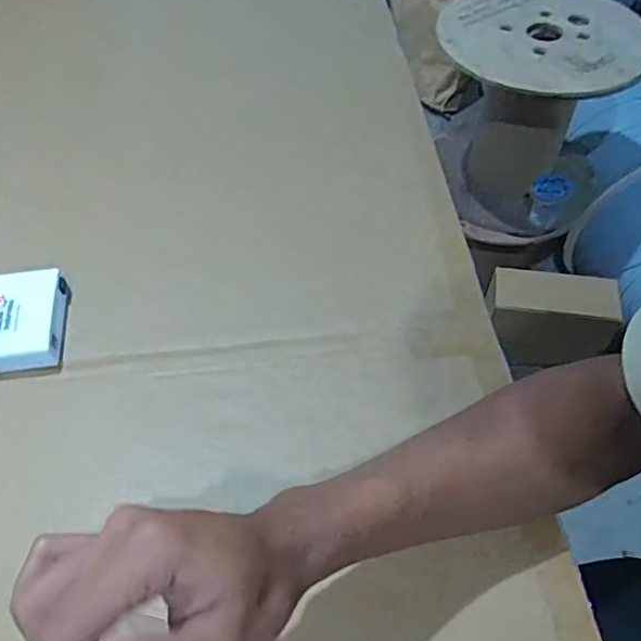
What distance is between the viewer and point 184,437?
44.6 centimetres

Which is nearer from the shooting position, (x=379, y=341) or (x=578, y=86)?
(x=379, y=341)

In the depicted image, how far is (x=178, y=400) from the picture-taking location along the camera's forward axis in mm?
462

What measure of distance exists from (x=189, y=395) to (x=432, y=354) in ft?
0.615

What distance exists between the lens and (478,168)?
1.224 m

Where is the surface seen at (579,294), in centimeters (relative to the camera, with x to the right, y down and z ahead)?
(43.9, -4.2, 108.2)

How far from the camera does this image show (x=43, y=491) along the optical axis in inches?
16.30

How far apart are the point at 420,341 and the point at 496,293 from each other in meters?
0.641

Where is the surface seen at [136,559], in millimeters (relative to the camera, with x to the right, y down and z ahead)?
(-70, 90, 229)

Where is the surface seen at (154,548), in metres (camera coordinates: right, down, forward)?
(-0.063, 0.087, 0.232)

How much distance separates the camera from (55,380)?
468 mm

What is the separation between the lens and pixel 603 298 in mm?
1090

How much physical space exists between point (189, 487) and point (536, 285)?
2.714 feet

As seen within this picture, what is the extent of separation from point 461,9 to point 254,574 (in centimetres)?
110.0

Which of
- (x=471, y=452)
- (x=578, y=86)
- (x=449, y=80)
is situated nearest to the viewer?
(x=471, y=452)

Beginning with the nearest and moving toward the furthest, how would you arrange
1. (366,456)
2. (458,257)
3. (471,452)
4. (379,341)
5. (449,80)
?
(471,452) < (366,456) < (379,341) < (458,257) < (449,80)

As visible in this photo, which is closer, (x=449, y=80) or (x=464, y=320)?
(x=464, y=320)

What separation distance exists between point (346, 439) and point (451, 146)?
3.069ft

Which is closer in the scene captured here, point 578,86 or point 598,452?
point 598,452

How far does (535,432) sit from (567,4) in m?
1.021

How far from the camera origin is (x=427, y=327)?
19.66 inches

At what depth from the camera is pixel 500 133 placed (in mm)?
1187

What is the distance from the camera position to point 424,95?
1.882m
